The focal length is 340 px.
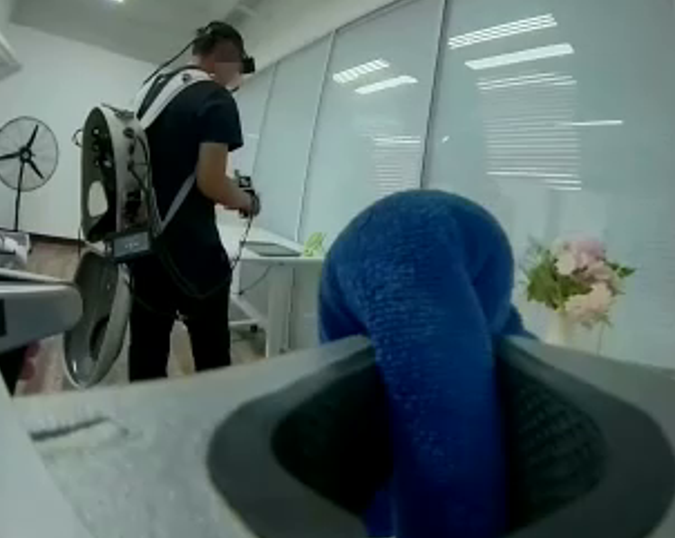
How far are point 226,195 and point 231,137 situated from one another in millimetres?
183

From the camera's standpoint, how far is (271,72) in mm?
2967

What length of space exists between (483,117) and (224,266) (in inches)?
44.69

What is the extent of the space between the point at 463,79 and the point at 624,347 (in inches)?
48.53

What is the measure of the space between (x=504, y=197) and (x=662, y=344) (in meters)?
0.74

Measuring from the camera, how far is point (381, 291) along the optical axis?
3.72 inches

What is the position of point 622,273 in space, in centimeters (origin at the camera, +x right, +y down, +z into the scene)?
(47.5, 3.9, 45.4)

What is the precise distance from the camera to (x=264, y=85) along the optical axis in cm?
308.4

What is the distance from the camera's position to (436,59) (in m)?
1.34

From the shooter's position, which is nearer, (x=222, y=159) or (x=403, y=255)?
(x=403, y=255)

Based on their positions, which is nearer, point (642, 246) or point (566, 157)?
point (642, 246)

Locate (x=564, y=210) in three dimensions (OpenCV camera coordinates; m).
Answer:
(0.741, -0.160, 0.940)

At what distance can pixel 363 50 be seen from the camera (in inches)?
72.18

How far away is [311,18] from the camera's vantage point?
2.37 metres

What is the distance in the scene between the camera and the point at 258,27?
3.41 meters

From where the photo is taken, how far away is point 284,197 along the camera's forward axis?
2580 mm

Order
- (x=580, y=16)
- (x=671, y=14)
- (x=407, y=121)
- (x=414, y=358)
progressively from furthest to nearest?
(x=407, y=121), (x=580, y=16), (x=671, y=14), (x=414, y=358)

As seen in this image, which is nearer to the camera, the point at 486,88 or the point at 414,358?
the point at 414,358

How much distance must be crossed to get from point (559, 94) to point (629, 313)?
798 millimetres

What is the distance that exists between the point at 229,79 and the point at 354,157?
87.7cm

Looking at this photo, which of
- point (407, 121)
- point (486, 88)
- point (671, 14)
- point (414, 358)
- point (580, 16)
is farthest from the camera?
point (407, 121)

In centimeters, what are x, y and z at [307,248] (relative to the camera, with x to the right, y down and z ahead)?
(-16.7, -10.7, 193.2)

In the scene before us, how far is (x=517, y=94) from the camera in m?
1.03
